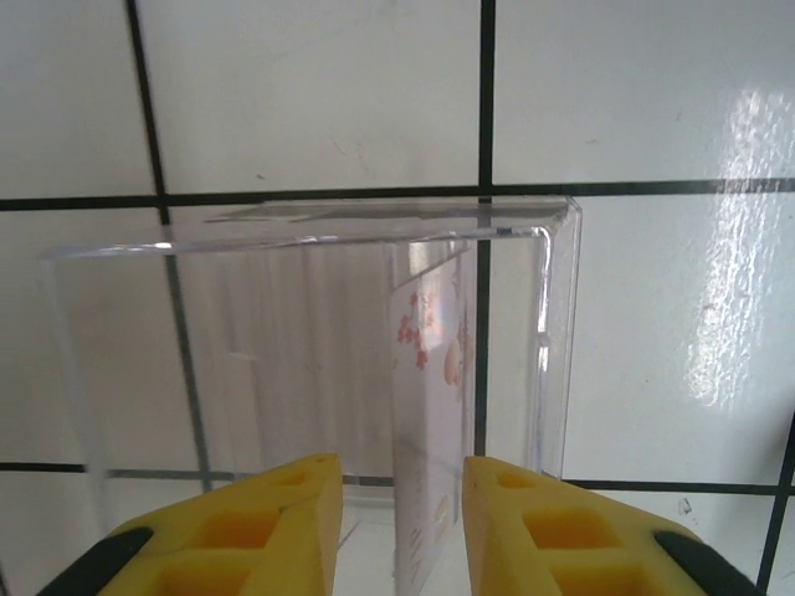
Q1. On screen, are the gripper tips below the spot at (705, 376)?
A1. Yes.

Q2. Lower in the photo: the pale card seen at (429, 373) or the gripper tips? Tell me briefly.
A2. In the photo, the gripper tips appear lower than the pale card seen at (429, 373).

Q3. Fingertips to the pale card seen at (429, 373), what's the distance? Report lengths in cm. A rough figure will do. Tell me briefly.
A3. The pale card seen at (429, 373) is 3 cm away.

